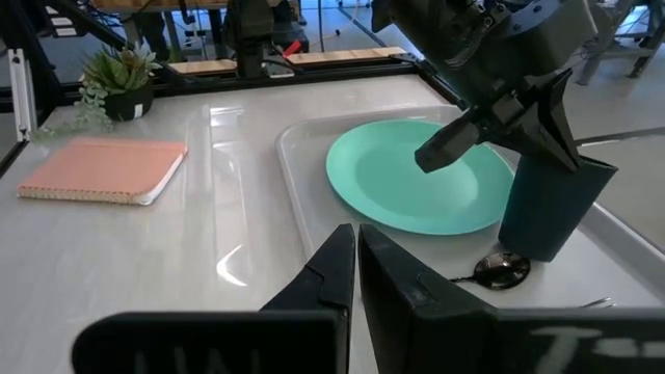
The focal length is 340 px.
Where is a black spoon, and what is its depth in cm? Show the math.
Pixel: (502, 269)
Endpoints: (489, 255), (489, 288)
Apparent span = 288 - 255 = 33 px
Physical span ≈ 3.4 cm
Distance = focal length · physical span / apparent span = 340 · 3.4 / 33 = 35.0 cm
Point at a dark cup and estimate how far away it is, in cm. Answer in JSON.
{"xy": [555, 193], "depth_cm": 29.7}
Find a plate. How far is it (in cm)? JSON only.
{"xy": [449, 202], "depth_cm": 41.9}
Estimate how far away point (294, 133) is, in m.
0.516
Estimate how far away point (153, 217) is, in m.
0.397
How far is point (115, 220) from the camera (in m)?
0.393
